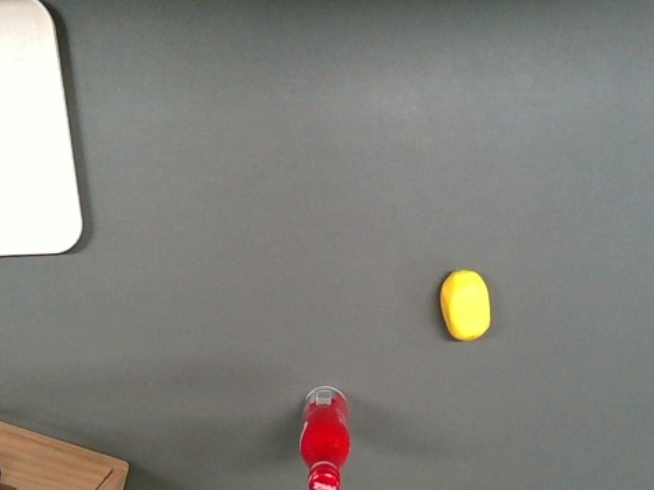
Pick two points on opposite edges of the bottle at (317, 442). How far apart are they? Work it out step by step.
True span ≈ 4.9 cm
Opposite edges: (300, 442), (349, 442)
Span in pixels = 349 − 300 = 49 px
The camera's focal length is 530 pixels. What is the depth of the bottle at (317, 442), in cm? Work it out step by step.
Distance = focal length × true span / span in pixels = 530 × 4.9 / 49 = 53.0 cm
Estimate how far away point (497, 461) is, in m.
0.666
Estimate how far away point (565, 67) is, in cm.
56.5
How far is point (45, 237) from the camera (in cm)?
59.9
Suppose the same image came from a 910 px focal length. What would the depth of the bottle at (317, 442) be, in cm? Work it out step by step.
Distance = focal length × true span / span in pixels = 910 × 4.9 / 49 = 91.0 cm
